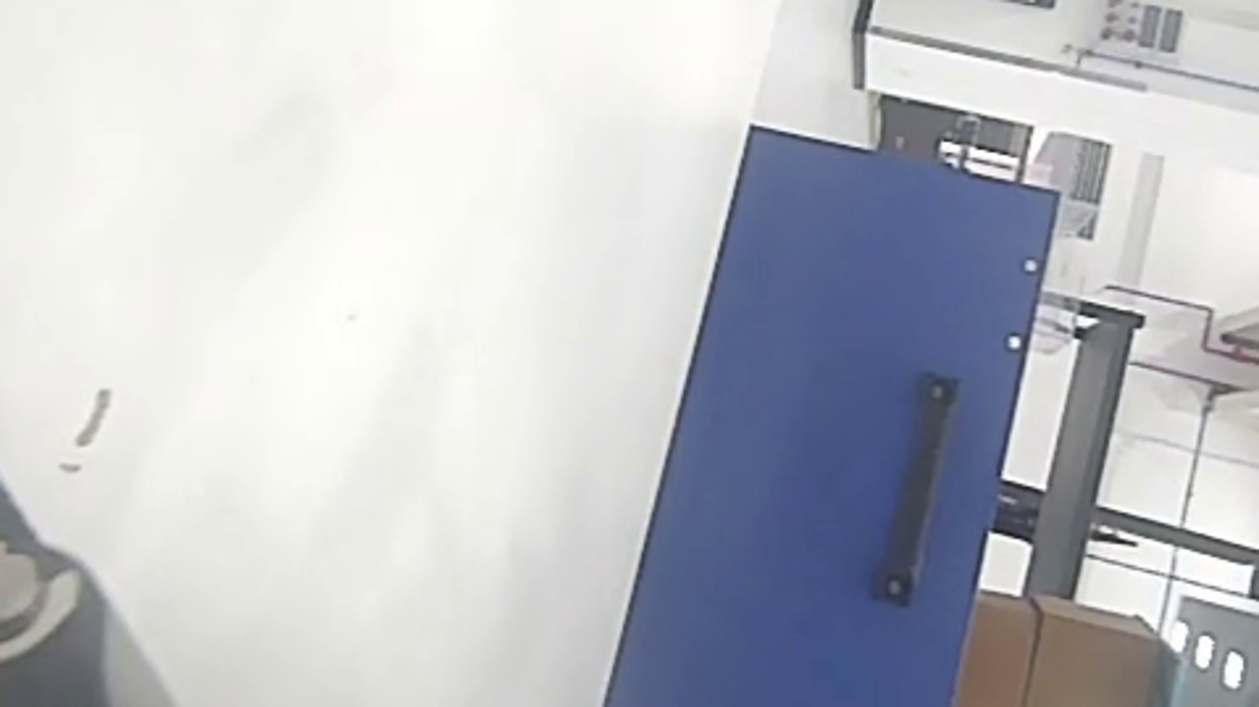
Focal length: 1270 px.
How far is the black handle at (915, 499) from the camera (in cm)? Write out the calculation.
True size ≈ 14.0 cm
Edges: (893, 603), (943, 375)
Apparent size = √((943 − 893)² + (603 − 375)²) = 233 px
Distance from the camera = focal length × true size / apparent size = 1270 × 14.0 / 233 = 76.3 cm
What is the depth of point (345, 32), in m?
0.216
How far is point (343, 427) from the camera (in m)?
0.255
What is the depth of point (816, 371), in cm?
78.5
